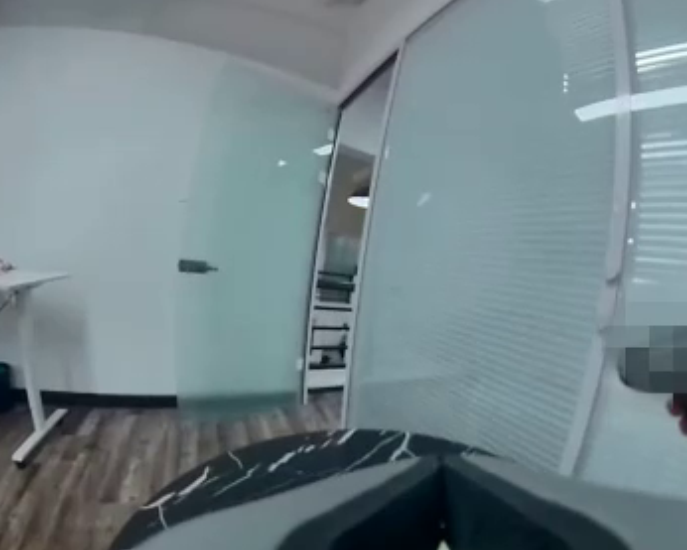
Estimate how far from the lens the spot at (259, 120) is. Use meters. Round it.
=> 1.89 m
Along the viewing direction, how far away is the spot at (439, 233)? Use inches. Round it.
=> 35 in
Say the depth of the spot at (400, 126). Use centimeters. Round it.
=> 124 cm
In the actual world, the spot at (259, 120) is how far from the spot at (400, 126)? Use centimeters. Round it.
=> 107 cm
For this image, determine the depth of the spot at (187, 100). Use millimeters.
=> 1811 mm
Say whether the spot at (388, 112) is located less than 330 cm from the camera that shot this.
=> yes
